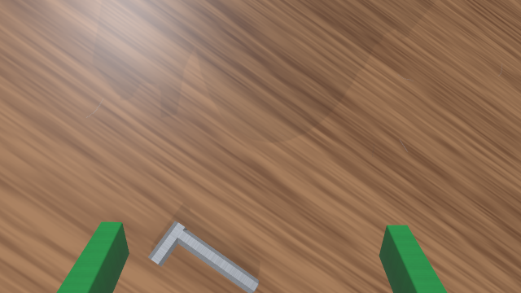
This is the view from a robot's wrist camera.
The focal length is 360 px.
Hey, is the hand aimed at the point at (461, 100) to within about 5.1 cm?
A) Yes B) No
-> B
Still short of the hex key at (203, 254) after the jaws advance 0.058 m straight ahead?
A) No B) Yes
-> A
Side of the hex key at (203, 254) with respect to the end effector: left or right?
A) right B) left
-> B
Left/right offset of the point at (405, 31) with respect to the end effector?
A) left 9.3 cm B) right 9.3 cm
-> B
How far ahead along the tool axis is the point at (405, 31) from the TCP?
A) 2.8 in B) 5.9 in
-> B
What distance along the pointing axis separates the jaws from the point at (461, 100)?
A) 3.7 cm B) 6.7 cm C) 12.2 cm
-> C
